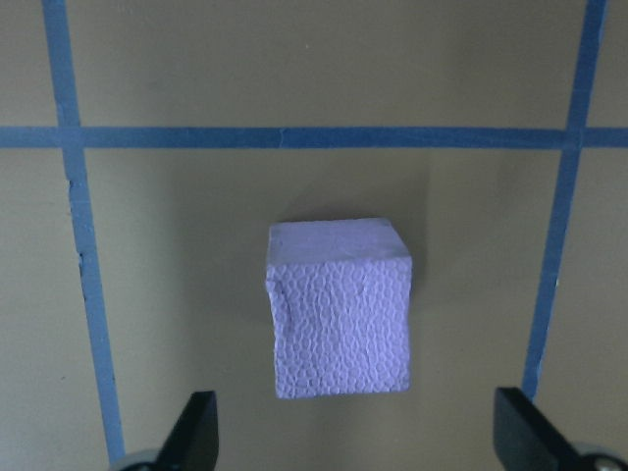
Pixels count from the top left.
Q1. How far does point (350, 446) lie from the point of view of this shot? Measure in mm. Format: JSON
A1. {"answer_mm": 270}

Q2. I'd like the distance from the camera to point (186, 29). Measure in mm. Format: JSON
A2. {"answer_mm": 199}

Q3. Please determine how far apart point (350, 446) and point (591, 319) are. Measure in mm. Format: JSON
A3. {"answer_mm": 155}

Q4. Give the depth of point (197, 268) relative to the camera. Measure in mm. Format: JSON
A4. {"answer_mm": 232}

